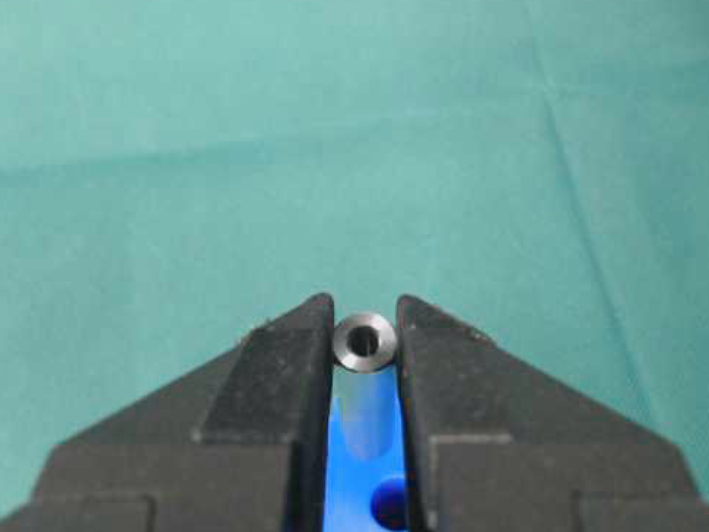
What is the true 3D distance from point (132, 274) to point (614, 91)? 191 mm
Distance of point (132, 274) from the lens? 327 mm
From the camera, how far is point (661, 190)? 336 mm
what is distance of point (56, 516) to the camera 81 mm
